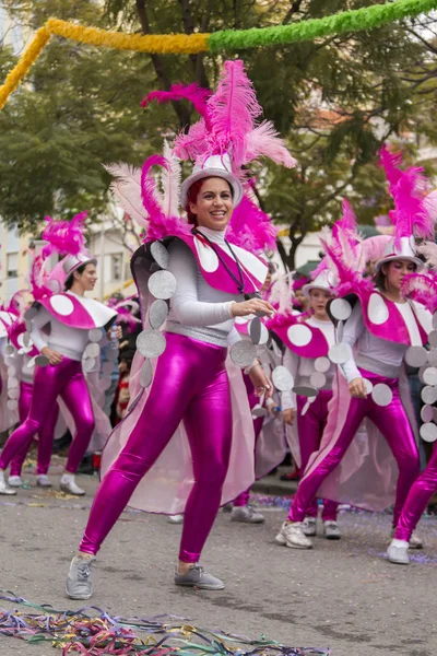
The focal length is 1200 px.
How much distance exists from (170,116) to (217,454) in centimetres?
1007

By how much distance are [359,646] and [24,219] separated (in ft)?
40.8

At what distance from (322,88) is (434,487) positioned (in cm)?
694

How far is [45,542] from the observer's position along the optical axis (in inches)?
265

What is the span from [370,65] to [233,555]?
7155mm

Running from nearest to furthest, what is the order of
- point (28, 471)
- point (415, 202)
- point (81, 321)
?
point (415, 202), point (81, 321), point (28, 471)

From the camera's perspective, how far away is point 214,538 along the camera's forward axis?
752 cm

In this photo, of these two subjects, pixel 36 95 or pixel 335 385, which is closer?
pixel 335 385

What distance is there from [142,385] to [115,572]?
3.58 ft

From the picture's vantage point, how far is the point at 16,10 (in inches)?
610

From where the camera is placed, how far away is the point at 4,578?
5.32 metres

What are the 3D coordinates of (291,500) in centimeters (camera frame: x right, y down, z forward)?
(64, 151, 1056)

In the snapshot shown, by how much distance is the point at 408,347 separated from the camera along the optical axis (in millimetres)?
7145

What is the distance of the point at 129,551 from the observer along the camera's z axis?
21.7 feet

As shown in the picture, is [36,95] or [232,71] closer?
[232,71]

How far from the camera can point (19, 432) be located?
9500 millimetres

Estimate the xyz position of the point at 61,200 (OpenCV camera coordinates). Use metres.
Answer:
(-2.07, -1.68, 15.91)

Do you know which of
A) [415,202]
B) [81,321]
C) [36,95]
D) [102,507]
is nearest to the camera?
[102,507]

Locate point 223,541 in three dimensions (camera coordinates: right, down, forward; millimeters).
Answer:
(30, 1307, 7371)

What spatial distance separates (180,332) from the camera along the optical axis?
5.25 metres

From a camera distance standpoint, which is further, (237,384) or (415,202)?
(415,202)

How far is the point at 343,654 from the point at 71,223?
615cm

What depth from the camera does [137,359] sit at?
18.0ft
